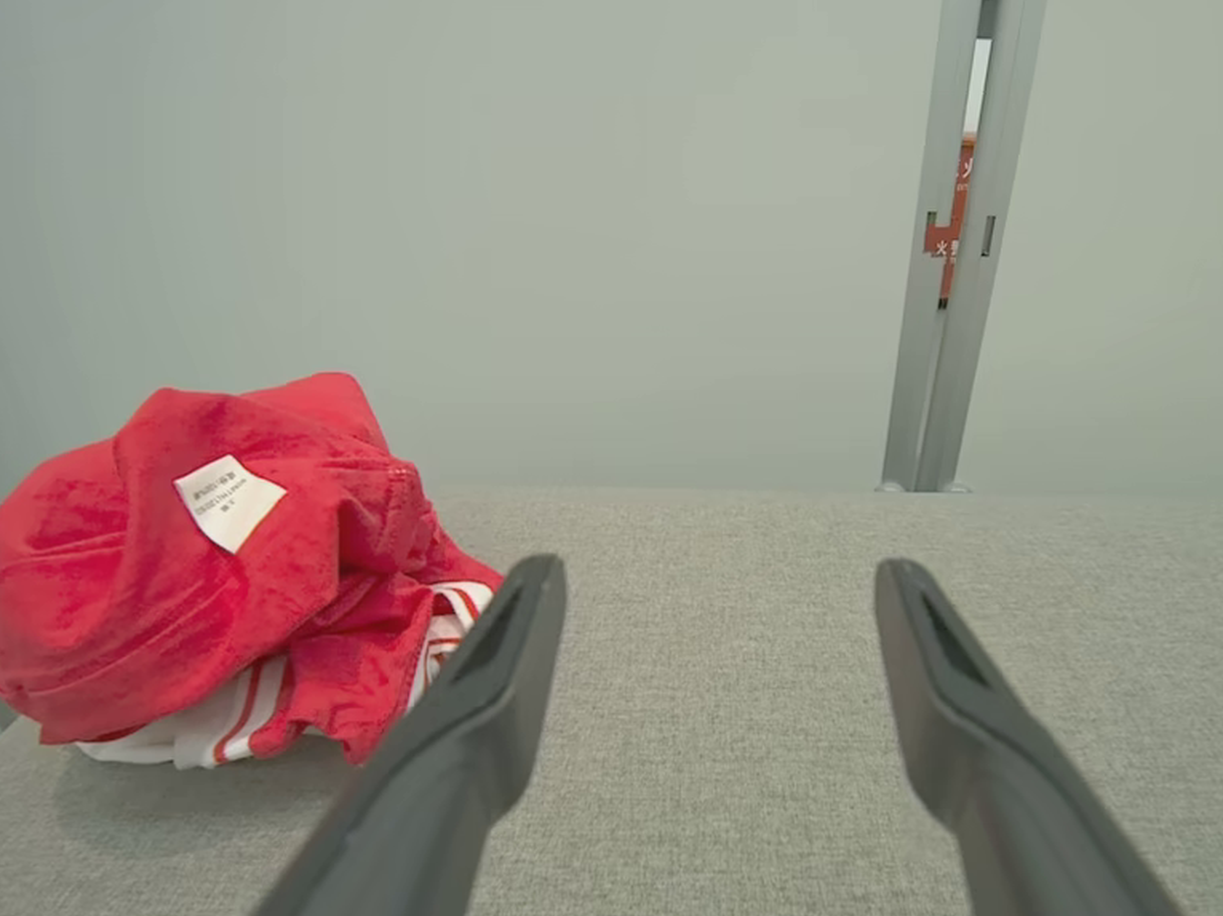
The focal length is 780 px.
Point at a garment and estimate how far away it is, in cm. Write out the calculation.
Position in the image: (223, 560)
Edges: (222, 396), (256, 755)
Size in the image = sqrt((256 - 222)**2 + (755 - 396)**2) = 361 px
Actual size ~ 12.2 cm
Depth = focal length * actual size / size in the image = 780 * 12.2 / 361 = 26.4 cm
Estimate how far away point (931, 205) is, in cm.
67.9
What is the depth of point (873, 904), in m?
0.228
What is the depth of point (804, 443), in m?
0.783
